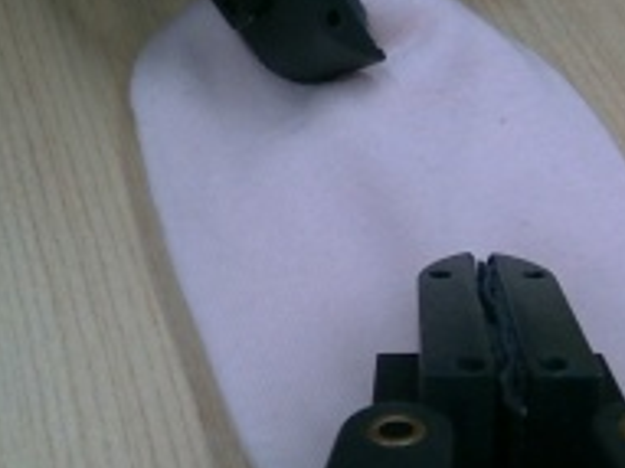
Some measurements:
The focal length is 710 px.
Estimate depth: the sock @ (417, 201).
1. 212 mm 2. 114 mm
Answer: 2
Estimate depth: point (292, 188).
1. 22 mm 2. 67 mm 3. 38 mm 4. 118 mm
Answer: 4
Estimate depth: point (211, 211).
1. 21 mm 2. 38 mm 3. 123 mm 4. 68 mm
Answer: 3
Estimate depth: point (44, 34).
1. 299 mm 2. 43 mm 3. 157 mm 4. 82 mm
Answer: 3
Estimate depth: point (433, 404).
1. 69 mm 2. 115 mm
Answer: 1
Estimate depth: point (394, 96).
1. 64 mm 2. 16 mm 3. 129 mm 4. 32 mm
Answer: 3
